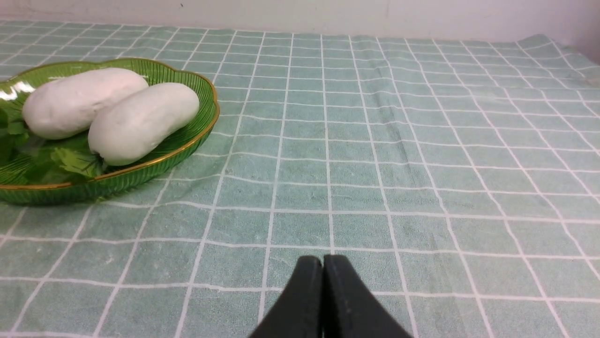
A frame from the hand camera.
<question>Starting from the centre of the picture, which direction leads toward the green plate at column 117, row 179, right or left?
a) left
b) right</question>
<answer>a) left</answer>
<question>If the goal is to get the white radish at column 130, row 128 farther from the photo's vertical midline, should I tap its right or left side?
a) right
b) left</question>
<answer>a) right</answer>
